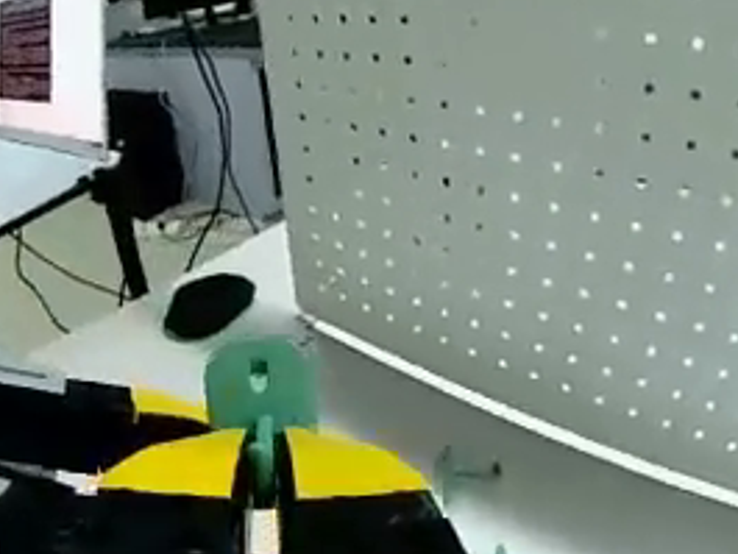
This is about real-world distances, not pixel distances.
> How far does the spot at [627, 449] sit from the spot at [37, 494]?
37.5 centimeters
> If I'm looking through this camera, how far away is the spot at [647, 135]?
Close to 28.1 centimeters.
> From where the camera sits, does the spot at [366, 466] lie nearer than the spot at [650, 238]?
yep
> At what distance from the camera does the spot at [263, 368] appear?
Close to 13.8 centimeters.
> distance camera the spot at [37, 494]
Somewhere near 11.2 centimeters.
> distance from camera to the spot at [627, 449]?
Depth: 37.7 centimeters.
